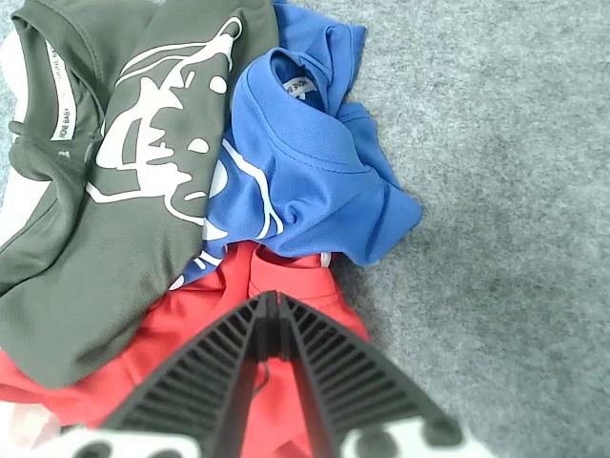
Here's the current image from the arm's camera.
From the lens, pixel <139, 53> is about 0.26m away.
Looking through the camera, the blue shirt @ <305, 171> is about 0.20m away.
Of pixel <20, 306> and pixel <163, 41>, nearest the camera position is pixel <20, 306>.
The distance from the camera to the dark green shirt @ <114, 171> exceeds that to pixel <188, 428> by 0.14m.
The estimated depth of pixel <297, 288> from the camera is 0.20m.
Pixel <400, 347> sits 0.23m from the camera.
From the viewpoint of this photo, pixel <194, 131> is 0.23m away.
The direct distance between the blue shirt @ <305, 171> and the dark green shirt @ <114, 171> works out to 0.10m.
